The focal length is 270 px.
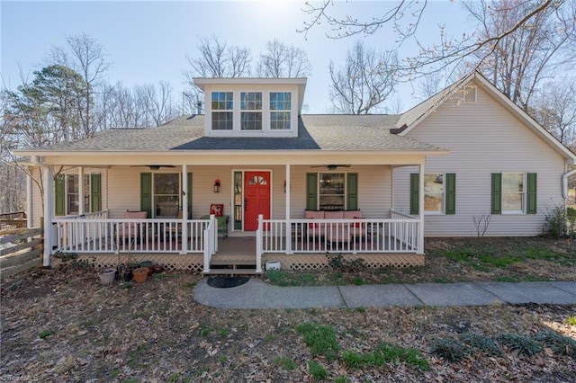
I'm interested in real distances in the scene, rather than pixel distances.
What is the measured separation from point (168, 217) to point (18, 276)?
156 inches

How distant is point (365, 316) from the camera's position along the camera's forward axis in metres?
4.65

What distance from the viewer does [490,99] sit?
10.3 metres

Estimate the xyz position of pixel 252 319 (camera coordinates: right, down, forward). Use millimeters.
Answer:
(-602, 2171, 4578)

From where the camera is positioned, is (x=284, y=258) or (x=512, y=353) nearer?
(x=512, y=353)

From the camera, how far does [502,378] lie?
3258mm

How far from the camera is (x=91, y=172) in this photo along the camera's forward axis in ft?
31.9

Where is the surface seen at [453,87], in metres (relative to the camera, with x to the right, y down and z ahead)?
(3.84, -2.42, 6.30)

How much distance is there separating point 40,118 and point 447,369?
1836cm

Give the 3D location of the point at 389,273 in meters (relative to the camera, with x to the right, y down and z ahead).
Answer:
(2.53, 2.05, 6.75)

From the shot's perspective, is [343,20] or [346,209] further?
[346,209]

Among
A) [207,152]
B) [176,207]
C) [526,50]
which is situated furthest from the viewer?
[526,50]

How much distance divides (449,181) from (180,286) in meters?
9.93

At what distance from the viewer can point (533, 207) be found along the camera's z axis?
408 inches

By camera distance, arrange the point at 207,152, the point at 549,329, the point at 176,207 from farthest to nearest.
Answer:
the point at 176,207 > the point at 207,152 > the point at 549,329

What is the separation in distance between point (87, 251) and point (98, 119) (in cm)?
1816

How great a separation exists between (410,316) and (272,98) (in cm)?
733

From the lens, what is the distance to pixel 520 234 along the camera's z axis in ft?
34.4

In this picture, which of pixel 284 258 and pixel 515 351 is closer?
pixel 515 351

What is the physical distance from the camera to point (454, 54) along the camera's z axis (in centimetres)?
523

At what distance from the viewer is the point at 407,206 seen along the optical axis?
33.7ft

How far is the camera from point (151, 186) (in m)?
9.48

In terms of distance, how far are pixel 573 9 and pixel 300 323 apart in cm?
889
